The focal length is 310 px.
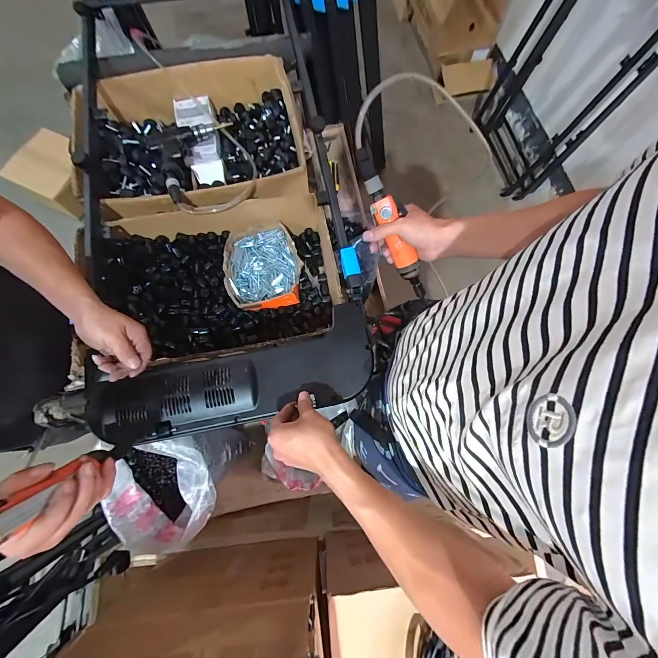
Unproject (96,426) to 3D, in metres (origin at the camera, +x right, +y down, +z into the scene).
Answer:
(-0.371, 0.155, 0.501)

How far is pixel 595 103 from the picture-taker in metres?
1.259

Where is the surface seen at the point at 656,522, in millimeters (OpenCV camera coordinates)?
(141, 83, 135)

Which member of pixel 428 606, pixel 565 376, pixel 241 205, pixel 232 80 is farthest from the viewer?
pixel 232 80

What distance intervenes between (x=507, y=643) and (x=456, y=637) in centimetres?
8.6

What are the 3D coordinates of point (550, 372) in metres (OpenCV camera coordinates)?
(0.146, 0.028, 0.207)

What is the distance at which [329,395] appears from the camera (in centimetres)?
52.1

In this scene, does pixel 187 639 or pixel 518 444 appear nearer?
pixel 518 444

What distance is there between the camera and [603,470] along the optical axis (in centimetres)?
15.6

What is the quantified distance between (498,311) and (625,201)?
0.364ft

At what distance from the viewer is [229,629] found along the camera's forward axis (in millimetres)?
441

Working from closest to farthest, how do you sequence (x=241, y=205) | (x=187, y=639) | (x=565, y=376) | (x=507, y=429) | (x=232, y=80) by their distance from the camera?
1. (x=565, y=376)
2. (x=507, y=429)
3. (x=187, y=639)
4. (x=241, y=205)
5. (x=232, y=80)

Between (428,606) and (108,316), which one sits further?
(108,316)

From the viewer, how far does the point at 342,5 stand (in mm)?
960

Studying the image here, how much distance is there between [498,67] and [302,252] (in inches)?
87.27

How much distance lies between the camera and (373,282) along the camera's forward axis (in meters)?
0.932

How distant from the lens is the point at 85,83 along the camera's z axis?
782 millimetres

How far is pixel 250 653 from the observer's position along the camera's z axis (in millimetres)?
402

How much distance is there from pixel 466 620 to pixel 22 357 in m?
0.704

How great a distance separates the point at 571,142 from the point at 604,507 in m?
1.875

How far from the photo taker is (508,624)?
0.746 ft

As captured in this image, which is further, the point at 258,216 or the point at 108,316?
the point at 258,216

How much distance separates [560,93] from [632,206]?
2.073 metres
